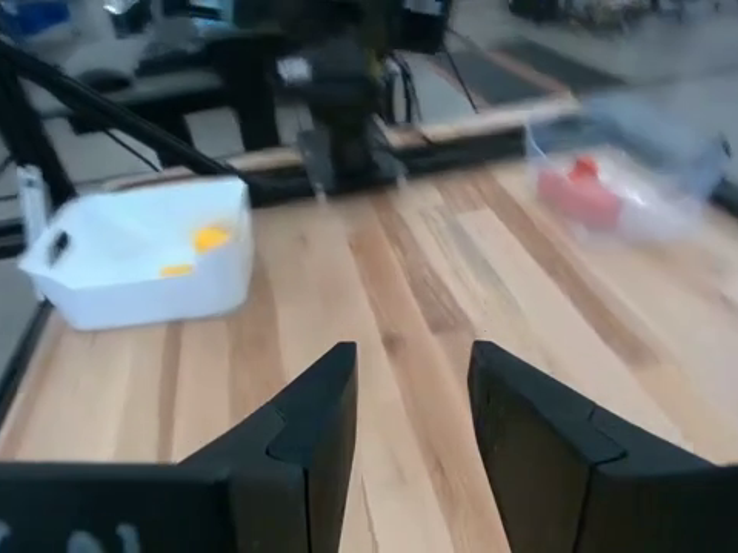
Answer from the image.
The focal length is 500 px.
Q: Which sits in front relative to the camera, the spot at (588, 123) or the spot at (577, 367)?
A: the spot at (577, 367)
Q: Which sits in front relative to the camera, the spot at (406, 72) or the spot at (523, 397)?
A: the spot at (523, 397)
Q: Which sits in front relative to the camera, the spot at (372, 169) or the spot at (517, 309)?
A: the spot at (517, 309)
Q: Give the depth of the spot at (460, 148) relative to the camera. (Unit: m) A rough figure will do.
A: around 0.71 metres
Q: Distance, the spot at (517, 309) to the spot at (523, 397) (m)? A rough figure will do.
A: around 0.39 metres
